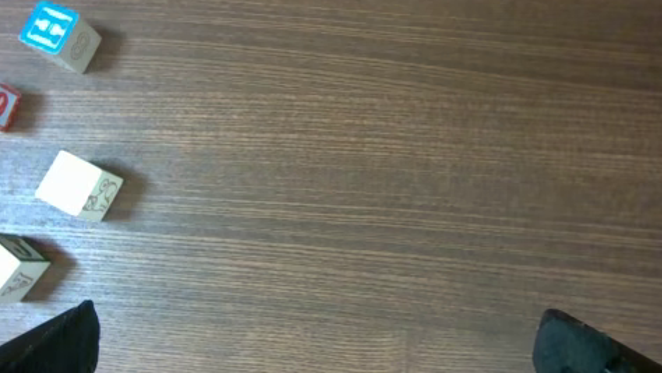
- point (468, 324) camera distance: 27 centimetres.
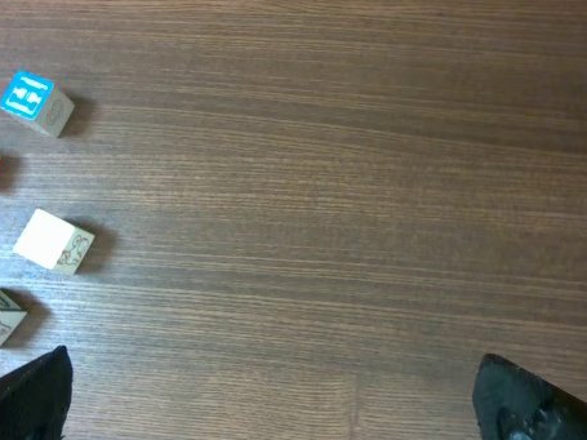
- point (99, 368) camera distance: 26 centimetres.
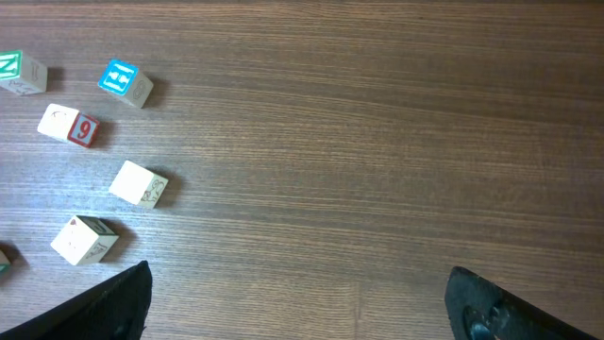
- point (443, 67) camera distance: 31 centimetres.
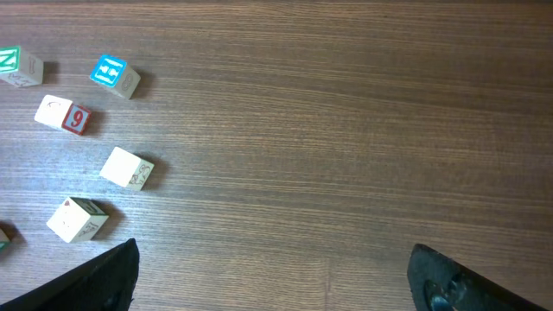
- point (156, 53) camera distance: 32 centimetres.
